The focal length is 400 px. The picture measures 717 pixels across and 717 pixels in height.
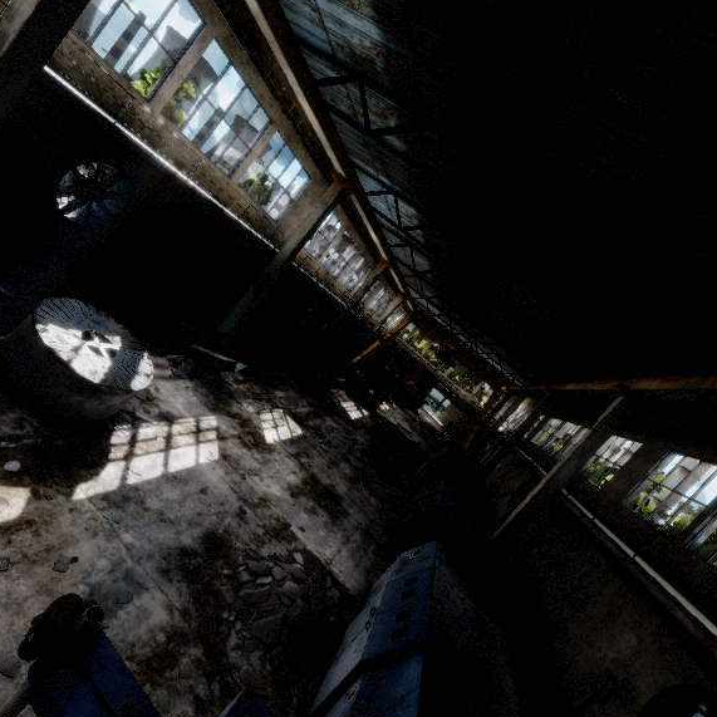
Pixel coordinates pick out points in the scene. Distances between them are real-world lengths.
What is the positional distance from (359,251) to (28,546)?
25.8 meters

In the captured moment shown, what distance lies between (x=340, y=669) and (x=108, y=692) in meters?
3.90

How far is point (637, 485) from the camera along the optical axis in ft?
48.1

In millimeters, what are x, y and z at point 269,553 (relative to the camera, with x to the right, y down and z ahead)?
(-1600, 3461, 7226)

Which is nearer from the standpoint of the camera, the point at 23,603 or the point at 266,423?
the point at 23,603

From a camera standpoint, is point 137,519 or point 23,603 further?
point 137,519

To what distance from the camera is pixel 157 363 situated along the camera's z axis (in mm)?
10247

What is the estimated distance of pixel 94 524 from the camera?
17.2 ft

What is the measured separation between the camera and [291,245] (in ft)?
50.6

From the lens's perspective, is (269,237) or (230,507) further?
(269,237)

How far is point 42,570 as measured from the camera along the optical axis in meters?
4.35

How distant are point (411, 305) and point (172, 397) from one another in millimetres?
30478

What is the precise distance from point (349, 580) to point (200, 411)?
5.11 metres

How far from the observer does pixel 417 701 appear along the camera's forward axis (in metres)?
4.04

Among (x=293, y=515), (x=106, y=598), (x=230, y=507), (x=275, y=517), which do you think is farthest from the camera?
(x=293, y=515)

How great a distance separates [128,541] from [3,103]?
6.91 metres

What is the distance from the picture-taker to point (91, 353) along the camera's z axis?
21.4ft

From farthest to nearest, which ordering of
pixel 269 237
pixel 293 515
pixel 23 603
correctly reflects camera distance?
pixel 269 237 → pixel 293 515 → pixel 23 603

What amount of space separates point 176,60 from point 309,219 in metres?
6.20

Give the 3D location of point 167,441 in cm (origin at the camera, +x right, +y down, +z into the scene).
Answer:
(-373, 161, 783)

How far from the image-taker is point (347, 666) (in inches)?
209

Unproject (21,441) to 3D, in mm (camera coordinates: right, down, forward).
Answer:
(-4630, 1132, 5503)

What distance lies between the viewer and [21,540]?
14.6 ft
